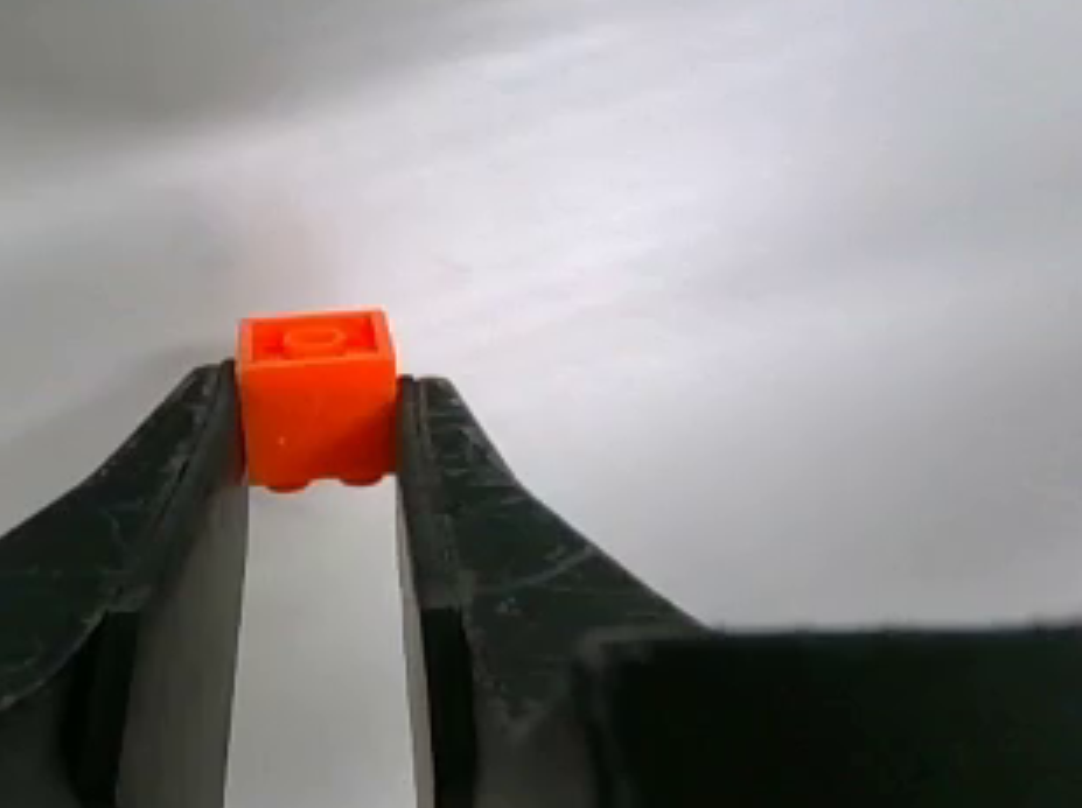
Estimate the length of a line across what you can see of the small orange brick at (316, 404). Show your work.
Actual size ≈ 1.7 cm
Edges: (316, 316), (316, 477)
Size in pixels = 477 - 316 = 161 px
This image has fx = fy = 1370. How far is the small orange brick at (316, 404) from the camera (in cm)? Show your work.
Depth = focal length * actual size / size in pixels = 1370 * 1.7 / 161 = 14.5 cm
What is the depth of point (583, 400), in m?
0.195
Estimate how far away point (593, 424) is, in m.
0.196
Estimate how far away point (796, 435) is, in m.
0.201
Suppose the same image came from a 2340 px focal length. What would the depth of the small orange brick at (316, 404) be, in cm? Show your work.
Depth = focal length * actual size / size in pixels = 2340 * 1.7 / 161 = 24.7 cm
